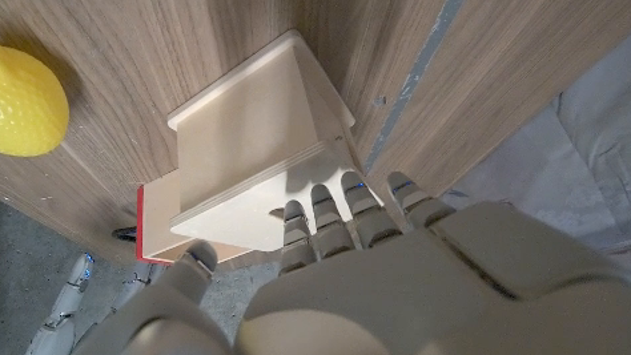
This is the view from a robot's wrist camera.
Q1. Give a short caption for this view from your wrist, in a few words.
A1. Robot hand reaching over a wooden box

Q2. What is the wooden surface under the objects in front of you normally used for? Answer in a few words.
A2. Putting things on

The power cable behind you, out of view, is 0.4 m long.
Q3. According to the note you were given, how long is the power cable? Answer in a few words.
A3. 0.4 m

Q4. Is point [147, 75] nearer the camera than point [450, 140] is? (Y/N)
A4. Y

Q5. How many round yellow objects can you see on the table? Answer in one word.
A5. One

